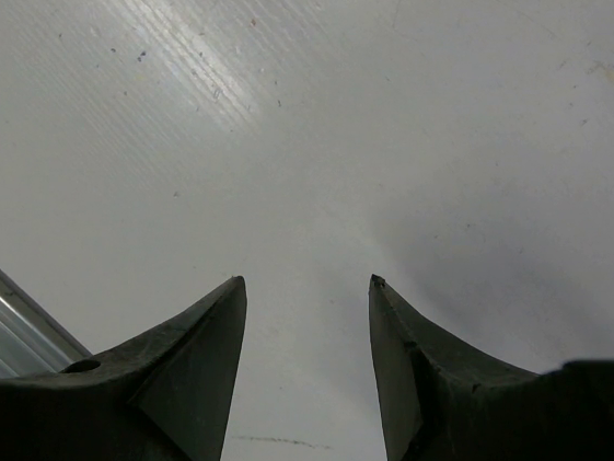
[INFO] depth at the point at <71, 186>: 26.1 centimetres
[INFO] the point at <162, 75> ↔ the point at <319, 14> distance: 8.8 centimetres
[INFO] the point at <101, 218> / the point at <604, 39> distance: 27.8 centimetres
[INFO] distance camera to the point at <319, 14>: 20.3 centimetres
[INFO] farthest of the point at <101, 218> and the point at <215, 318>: the point at <101, 218>
